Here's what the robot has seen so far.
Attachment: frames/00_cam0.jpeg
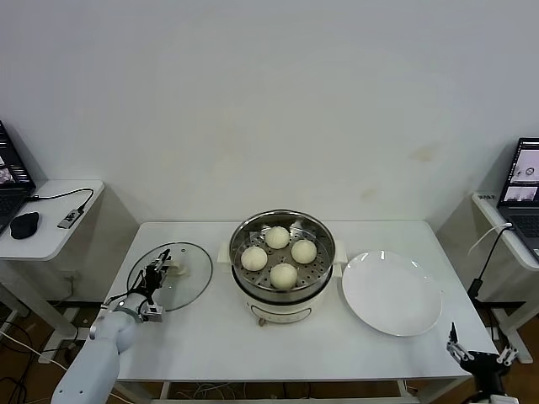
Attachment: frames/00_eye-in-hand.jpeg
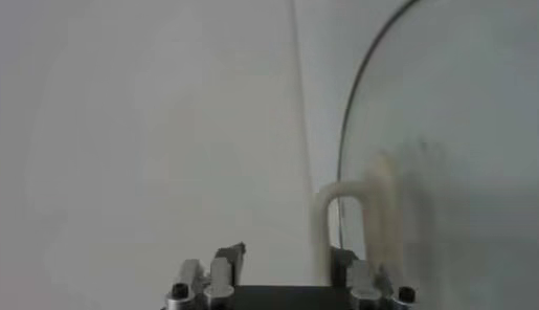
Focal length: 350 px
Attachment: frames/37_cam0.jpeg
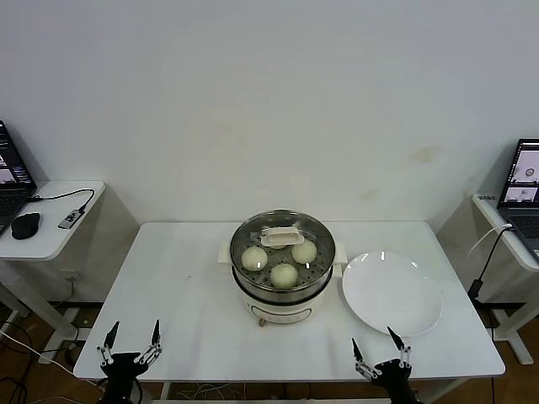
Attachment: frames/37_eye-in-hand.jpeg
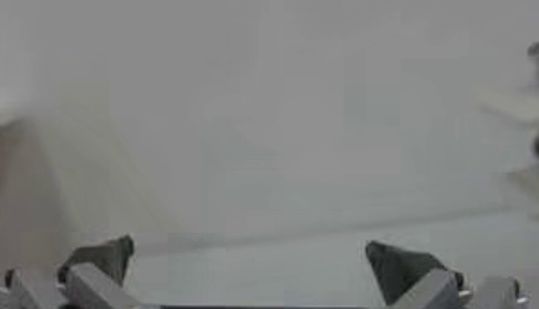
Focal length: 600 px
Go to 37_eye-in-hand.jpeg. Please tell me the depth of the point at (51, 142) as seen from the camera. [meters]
0.736 m
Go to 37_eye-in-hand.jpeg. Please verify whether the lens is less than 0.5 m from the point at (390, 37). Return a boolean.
false
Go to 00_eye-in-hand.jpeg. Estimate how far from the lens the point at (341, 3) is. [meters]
0.303 m
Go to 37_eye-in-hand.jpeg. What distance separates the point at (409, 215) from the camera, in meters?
0.760 m
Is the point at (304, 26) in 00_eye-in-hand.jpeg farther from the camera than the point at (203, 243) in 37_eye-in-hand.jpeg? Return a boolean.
false
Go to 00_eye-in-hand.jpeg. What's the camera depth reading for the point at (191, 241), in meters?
0.447 m
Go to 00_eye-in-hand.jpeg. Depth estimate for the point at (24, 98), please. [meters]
0.446 m
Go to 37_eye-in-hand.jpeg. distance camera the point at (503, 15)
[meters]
0.705 m
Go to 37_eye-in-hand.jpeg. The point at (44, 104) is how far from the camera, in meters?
0.725 m
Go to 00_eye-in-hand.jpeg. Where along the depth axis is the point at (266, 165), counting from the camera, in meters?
0.476 m
